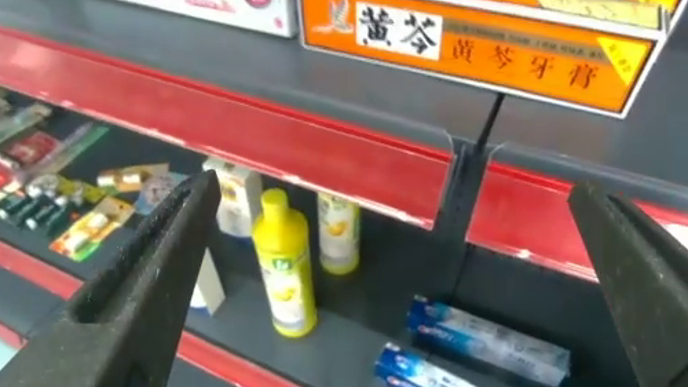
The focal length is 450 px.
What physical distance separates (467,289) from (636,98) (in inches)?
17.02

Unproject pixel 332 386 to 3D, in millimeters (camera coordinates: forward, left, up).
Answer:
(549, 14, -238)

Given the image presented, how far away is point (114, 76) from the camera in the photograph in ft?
0.97

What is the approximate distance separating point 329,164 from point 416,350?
0.41 meters

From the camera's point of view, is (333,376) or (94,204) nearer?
(333,376)

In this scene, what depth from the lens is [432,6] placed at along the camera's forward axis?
241mm

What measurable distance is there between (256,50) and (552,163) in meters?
0.19

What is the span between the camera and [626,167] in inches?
8.11

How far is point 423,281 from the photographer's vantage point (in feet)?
2.12

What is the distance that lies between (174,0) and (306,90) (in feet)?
0.49

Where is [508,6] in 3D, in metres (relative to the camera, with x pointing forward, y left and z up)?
(0.225, -0.081, 0.092)

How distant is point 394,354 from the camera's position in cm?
53.6

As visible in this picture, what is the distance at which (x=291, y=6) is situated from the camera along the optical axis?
291 mm

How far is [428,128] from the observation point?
22.6cm

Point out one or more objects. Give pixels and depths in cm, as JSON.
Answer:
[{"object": "orange box", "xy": [483, 36], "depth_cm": 23.9}]

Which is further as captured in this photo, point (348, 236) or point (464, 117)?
point (348, 236)

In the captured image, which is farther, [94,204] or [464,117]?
[94,204]

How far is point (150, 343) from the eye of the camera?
0.09m
